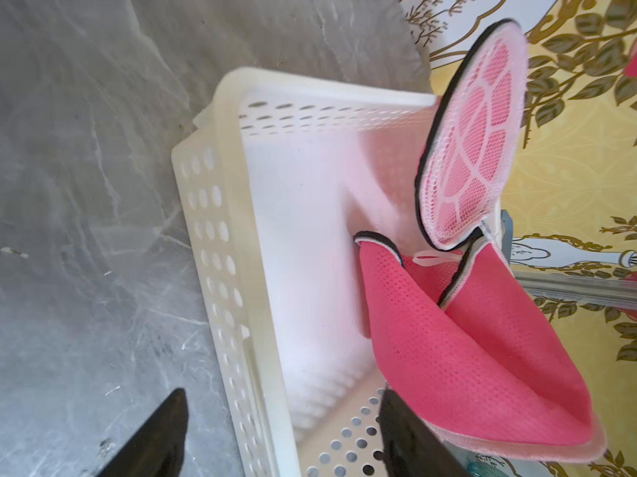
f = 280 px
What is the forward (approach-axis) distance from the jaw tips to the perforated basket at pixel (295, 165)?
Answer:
Around 16.3 centimeters.
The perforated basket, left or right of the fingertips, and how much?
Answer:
Right: 1.3 centimeters.
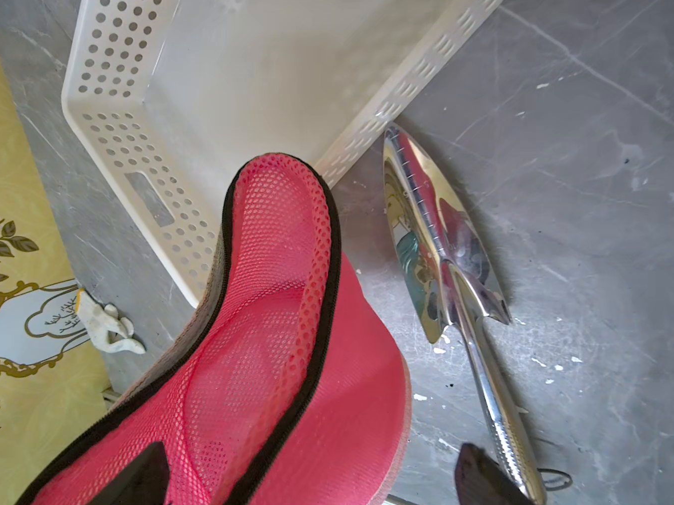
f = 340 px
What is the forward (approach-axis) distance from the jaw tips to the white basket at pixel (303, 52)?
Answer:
Around 26.9 centimeters.
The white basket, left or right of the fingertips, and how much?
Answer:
Left: 0.5 centimeters.
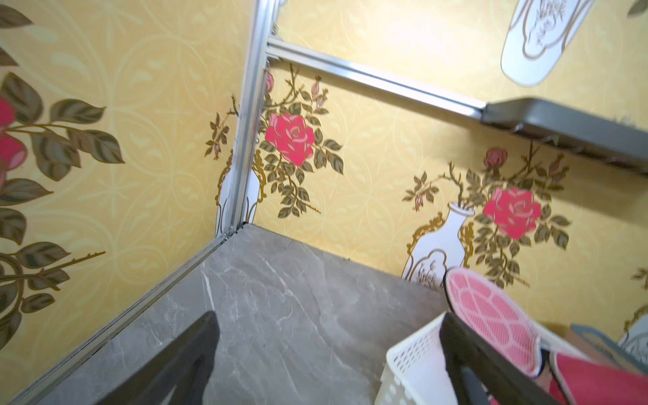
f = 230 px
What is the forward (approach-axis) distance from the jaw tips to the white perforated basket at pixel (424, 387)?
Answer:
Around 11.3 centimeters.
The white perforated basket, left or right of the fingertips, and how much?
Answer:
Right: 14.2 centimeters.
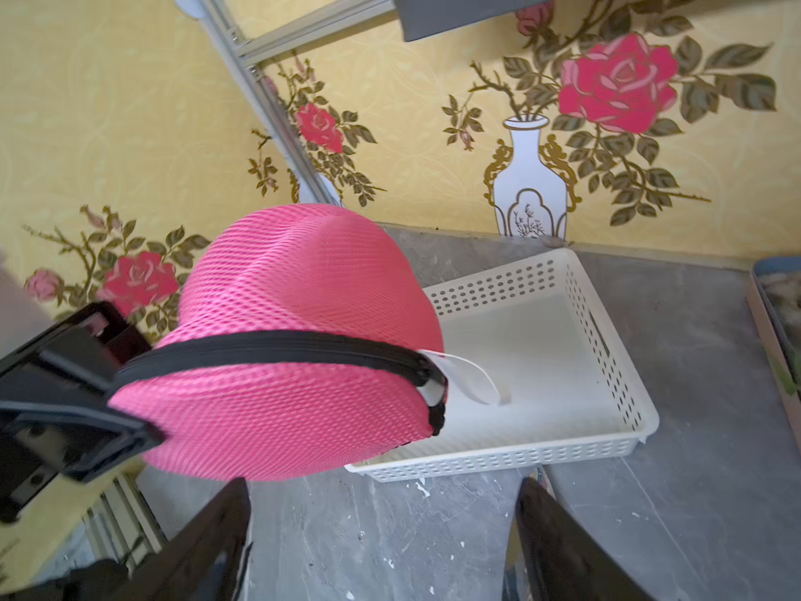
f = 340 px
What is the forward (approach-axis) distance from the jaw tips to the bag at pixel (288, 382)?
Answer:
Around 4.8 centimeters.
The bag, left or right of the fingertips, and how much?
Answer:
Left: 3.8 centimeters.
